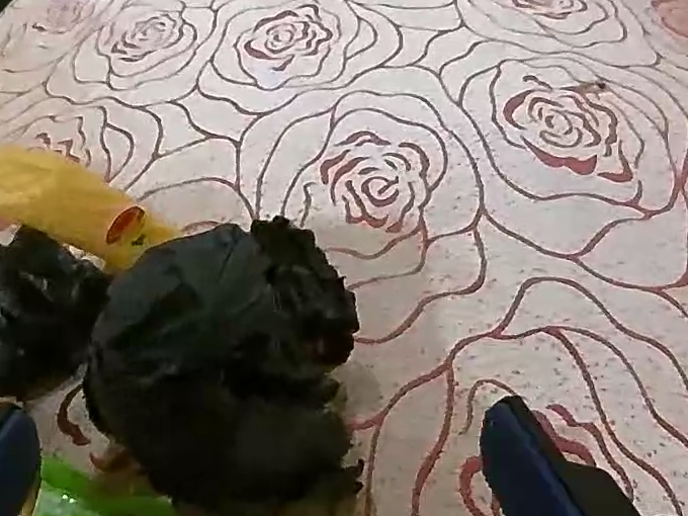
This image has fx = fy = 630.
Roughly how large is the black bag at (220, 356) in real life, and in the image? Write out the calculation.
Physical size ≈ 6.9 cm
Opposite edges: (208, 231), (236, 503)
Size in pixels = √((236 - 208)² + (503 - 231)²) = 273 px
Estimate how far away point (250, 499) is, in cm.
14.9
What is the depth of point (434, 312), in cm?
19.8
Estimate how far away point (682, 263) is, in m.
0.188
